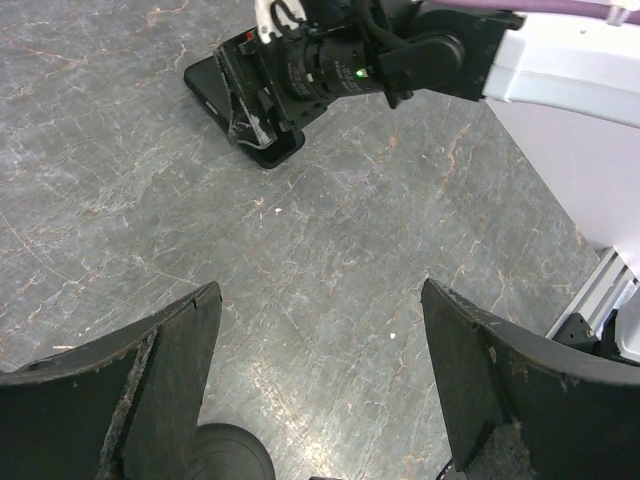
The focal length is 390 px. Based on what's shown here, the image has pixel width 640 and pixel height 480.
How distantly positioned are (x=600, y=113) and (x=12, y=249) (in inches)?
18.72

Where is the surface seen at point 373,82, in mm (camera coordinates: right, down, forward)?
(37, -124, 304)

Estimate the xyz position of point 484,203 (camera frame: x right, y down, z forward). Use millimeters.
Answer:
(255, -61, 627)

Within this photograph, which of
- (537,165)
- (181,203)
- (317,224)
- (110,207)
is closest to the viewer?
(110,207)

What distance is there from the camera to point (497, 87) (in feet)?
0.867

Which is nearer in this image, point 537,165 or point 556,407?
point 556,407

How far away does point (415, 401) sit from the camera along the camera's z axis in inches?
17.83

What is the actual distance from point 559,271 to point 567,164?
207 millimetres

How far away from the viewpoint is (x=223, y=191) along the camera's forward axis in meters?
0.447

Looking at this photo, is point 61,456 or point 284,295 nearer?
point 61,456

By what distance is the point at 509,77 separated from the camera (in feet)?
0.844

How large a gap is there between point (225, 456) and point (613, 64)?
0.408m

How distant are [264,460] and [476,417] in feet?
1.030

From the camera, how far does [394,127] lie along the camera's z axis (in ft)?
1.973

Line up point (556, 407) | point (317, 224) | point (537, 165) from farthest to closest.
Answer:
1. point (537, 165)
2. point (317, 224)
3. point (556, 407)

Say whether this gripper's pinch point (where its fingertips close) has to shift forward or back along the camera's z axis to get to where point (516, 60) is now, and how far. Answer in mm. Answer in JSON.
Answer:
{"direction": "forward", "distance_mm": 99}

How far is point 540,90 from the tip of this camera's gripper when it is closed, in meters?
0.216

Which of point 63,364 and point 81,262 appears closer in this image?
point 63,364

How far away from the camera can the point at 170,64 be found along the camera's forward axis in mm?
476

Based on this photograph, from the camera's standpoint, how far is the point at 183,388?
110 millimetres

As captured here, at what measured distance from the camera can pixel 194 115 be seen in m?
0.465

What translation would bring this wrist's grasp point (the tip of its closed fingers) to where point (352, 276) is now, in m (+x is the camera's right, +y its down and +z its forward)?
(0.034, 0.024, 0.328)

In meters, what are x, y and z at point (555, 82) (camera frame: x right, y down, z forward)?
(0.149, -0.103, 0.251)

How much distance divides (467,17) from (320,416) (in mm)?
371

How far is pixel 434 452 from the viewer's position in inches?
17.34

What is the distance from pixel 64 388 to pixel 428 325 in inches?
4.45

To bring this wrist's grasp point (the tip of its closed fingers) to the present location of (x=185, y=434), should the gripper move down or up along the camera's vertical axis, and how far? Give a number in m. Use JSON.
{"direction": "down", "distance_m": 0.037}
